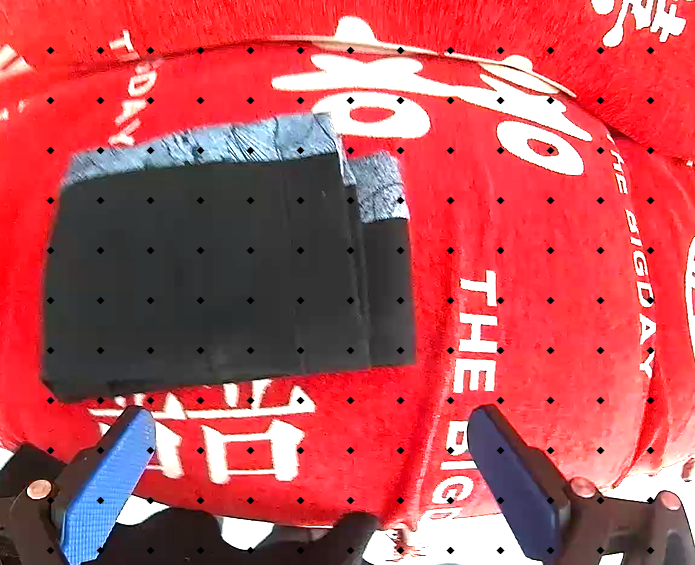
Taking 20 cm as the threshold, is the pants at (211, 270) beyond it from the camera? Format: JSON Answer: {"estimate": true}
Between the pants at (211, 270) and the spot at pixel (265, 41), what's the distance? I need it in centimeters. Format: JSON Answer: {"estimate_cm": 29.8}
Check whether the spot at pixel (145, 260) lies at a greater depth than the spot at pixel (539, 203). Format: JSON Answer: {"estimate": false}
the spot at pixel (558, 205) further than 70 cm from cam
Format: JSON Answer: {"estimate": false}
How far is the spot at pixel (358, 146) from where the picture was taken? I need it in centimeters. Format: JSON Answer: {"estimate_cm": 33.7}
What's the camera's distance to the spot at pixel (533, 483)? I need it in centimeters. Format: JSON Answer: {"estimate_cm": 7.5}
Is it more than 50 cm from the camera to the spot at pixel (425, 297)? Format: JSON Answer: {"estimate": false}
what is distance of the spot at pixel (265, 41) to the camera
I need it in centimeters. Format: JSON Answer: {"estimate_cm": 35.5}
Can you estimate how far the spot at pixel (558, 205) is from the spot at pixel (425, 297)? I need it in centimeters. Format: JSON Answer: {"estimate_cm": 19.9}
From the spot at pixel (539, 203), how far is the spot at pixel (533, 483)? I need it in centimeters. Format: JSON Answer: {"estimate_cm": 34.3}
